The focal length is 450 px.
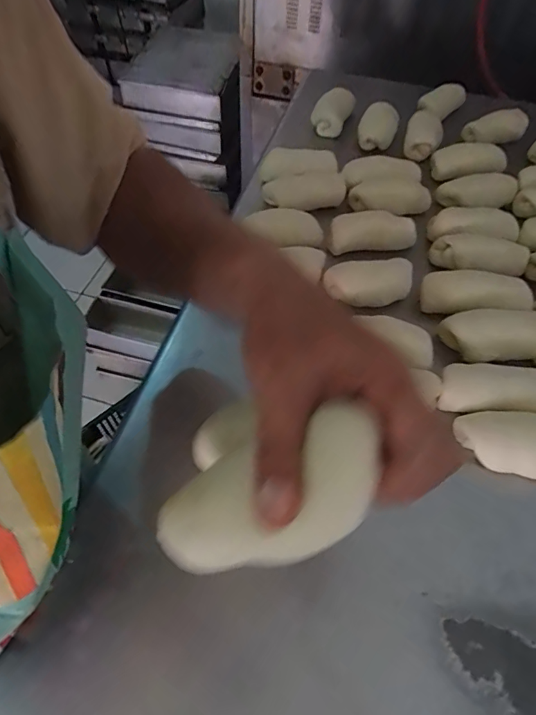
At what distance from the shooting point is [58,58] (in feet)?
0.837

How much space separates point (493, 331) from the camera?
19.30 inches

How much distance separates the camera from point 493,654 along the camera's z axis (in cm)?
34.3

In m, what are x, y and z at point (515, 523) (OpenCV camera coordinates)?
(0.222, 0.148, 0.404)

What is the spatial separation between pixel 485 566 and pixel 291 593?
0.166 meters

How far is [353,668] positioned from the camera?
33.7 centimetres

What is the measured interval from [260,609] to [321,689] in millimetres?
69

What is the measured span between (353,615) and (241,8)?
4.475 feet

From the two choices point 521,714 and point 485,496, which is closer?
point 521,714

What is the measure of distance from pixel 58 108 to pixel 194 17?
2.486m

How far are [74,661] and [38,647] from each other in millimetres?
31

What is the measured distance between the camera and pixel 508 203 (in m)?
0.675

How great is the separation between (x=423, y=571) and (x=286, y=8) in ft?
4.221

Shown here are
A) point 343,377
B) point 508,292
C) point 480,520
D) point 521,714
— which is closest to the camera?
point 343,377

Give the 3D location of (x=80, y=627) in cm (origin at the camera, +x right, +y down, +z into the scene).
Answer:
(-14.6, 20.9, 34.9)

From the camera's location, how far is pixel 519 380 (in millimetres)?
448

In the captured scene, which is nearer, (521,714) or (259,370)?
(259,370)

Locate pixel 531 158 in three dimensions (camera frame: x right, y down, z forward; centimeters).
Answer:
(44.5, -33.6, 76.1)

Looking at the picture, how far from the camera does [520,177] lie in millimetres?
675

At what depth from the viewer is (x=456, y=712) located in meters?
0.322

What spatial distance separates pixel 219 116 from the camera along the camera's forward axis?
1725 millimetres

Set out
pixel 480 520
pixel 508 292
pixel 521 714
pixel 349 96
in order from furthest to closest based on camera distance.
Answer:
pixel 349 96, pixel 508 292, pixel 480 520, pixel 521 714

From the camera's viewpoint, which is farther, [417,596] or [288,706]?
[417,596]
